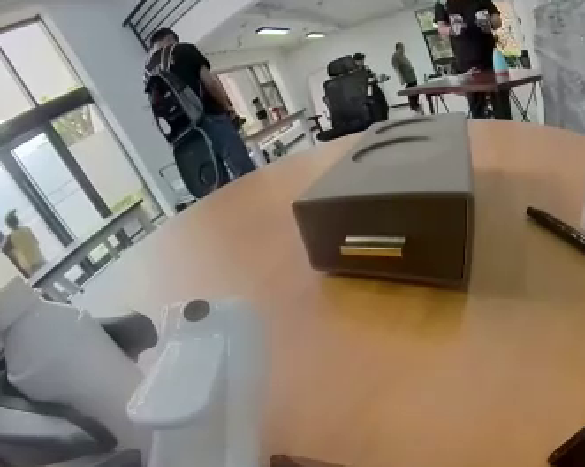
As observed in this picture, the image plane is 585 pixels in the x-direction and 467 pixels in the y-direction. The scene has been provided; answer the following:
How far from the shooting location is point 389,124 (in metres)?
0.459

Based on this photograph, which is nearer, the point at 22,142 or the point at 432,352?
the point at 432,352

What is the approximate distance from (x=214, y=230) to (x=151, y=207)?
6.451 metres

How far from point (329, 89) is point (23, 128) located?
5.584 meters

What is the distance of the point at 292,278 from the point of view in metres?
0.307

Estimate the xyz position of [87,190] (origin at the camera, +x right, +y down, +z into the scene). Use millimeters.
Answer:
(-4220, -1212, 4770)

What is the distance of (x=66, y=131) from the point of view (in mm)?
4482

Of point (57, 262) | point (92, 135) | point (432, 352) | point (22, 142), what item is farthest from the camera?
point (92, 135)

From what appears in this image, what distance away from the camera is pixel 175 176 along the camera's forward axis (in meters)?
6.074

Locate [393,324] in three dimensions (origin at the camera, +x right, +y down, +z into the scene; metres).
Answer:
(0.082, 0.067, 0.207)

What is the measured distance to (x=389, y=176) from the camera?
0.253 metres

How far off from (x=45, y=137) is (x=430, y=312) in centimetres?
664.3

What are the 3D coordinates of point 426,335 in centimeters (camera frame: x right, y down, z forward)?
(10.3, 6.8, 19.0)

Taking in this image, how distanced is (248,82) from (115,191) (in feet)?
20.770

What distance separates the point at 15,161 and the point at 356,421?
6.371 meters

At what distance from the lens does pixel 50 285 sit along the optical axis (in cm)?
127.4

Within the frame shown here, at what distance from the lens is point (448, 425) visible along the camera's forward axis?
0.126 metres

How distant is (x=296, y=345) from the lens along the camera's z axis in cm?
21.1

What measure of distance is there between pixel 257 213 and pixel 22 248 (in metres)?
5.591

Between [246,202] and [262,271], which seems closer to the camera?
[262,271]

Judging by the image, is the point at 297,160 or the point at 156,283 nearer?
the point at 156,283

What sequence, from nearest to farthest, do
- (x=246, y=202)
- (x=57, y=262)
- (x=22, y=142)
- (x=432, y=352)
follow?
1. (x=432, y=352)
2. (x=246, y=202)
3. (x=57, y=262)
4. (x=22, y=142)

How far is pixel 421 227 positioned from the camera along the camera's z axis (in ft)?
0.690
